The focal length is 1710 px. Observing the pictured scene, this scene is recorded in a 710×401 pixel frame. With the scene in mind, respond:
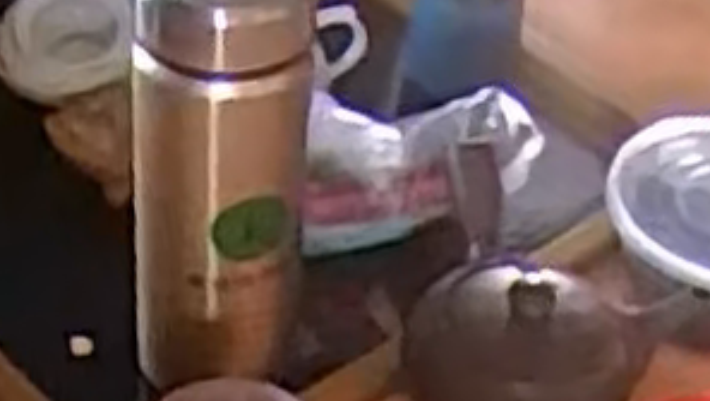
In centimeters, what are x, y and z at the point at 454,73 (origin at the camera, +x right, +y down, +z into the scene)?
(4.8, -6.2, 82.9)

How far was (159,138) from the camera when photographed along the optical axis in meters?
0.632

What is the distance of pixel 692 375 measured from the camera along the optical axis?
2.390 feet

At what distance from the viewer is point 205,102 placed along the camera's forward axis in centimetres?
61.3

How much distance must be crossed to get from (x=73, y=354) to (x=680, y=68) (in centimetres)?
35.2

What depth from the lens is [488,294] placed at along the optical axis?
0.684 metres

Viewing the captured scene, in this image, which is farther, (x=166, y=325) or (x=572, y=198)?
(x=572, y=198)

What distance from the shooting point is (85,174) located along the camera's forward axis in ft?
2.535

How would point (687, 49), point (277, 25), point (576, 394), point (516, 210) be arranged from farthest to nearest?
point (687, 49), point (516, 210), point (576, 394), point (277, 25)

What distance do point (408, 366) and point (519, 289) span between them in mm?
54

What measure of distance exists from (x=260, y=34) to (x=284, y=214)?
80mm

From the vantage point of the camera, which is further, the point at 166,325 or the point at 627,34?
the point at 627,34

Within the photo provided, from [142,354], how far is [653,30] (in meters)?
0.351

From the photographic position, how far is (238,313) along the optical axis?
2.211 feet

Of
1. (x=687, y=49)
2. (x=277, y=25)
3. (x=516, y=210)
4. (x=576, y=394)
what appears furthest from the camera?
(x=687, y=49)

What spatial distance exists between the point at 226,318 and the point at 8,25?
22.1 cm

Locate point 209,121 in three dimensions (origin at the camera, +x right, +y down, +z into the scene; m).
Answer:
(-0.052, -0.029, 0.617)

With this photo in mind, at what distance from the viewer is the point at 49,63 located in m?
0.817

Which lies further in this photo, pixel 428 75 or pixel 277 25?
pixel 428 75

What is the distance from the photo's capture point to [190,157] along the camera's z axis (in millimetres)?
629

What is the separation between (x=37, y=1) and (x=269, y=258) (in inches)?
9.21

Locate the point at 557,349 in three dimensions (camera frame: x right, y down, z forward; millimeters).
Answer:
(79, 58, 667)

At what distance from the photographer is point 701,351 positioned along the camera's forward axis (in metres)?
0.735
